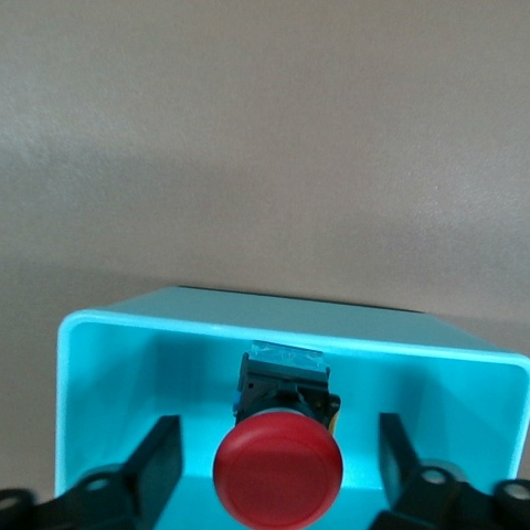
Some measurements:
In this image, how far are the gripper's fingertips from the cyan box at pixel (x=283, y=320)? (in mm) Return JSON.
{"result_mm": 50}
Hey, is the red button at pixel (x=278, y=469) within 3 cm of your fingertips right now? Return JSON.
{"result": false}
